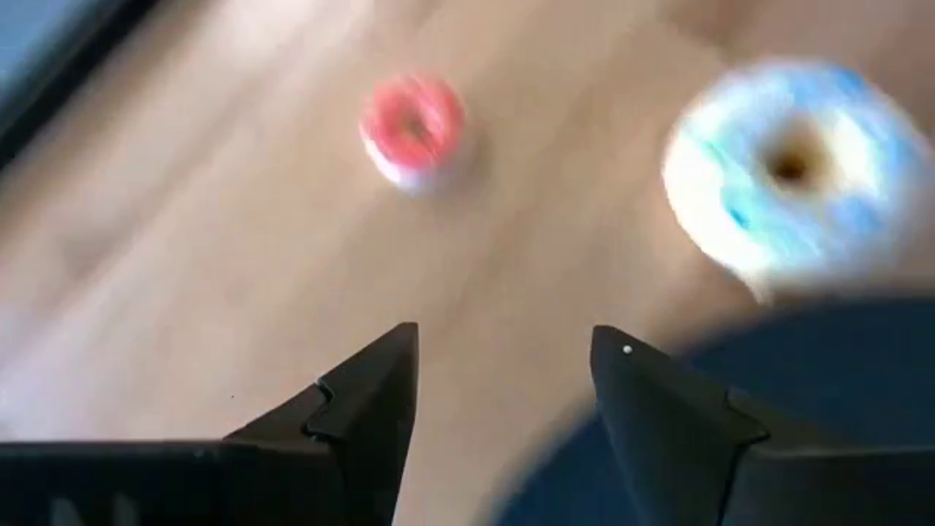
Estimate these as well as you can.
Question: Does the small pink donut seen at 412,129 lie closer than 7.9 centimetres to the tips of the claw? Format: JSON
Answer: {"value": false}

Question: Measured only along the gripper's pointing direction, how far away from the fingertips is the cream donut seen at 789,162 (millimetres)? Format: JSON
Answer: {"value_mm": 83}

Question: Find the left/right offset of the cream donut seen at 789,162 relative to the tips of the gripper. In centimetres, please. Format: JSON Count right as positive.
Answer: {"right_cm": 10.9}

